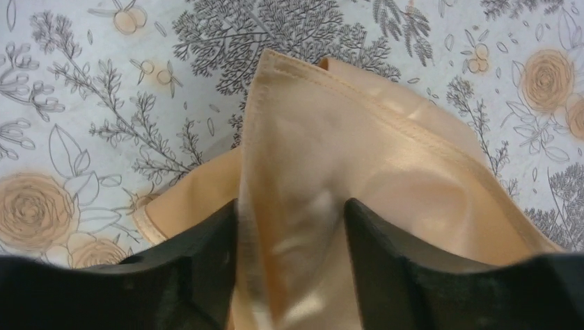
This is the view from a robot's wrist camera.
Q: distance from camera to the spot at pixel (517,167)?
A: The spot at pixel (517,167) sits about 19.1 cm away.
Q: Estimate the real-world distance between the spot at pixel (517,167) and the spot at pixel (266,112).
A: Around 16.8 cm, point to point.
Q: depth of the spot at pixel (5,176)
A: Around 14.4 cm.
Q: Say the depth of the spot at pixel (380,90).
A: 15.7 cm.
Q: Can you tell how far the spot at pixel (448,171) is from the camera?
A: Around 16.2 cm.
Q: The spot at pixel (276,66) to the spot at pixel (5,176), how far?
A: ~14.0 cm
